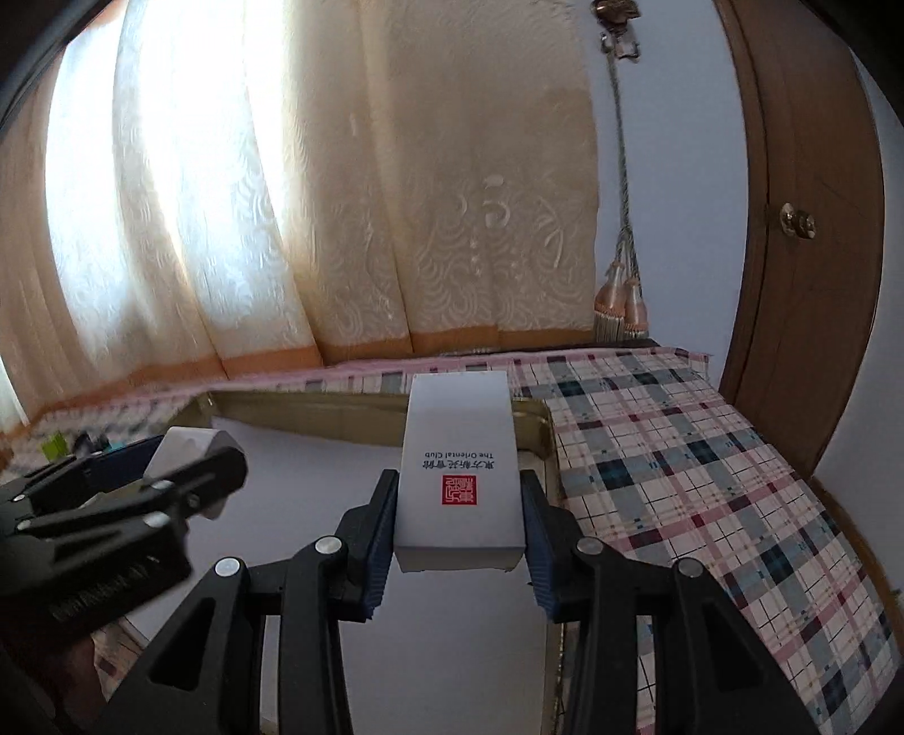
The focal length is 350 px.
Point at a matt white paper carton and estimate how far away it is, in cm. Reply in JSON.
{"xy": [459, 470], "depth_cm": 11.3}
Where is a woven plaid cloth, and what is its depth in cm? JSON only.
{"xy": [678, 453], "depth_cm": 21.9}
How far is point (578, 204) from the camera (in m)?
0.294
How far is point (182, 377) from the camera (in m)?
0.367
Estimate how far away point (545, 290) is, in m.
0.350
